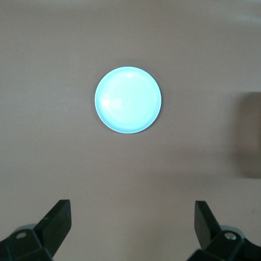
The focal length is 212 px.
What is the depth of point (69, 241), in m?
0.625
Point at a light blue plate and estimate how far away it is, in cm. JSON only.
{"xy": [128, 100], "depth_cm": 59.8}
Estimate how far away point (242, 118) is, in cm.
62.1
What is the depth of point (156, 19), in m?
0.595
